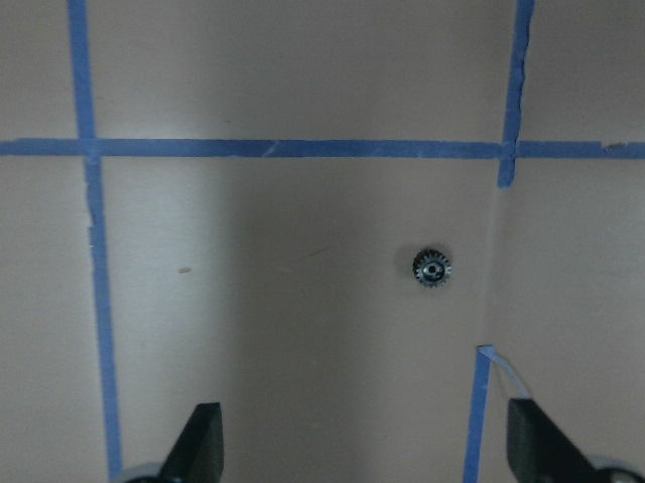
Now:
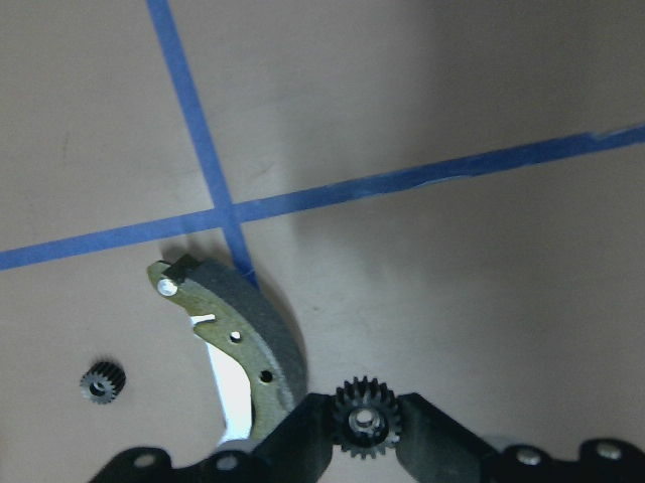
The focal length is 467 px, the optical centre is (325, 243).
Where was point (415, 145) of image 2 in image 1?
out of view
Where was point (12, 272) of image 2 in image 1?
out of view
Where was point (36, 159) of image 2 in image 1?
out of view
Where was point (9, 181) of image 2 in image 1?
out of view
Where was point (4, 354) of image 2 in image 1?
out of view
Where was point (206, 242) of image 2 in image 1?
out of view
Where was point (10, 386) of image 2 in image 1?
out of view
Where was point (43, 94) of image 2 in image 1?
out of view
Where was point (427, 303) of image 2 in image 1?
out of view
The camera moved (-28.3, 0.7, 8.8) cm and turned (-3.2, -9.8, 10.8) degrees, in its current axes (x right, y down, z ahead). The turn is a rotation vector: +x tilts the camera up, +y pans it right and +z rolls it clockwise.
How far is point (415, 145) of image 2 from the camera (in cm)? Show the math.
In image 1: out of view, so can't triangulate
Depth by eye ≈ 21.5 cm
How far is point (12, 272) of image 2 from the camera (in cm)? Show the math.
In image 1: out of view, so can't triangulate
Depth by eye ≈ 25.5 cm
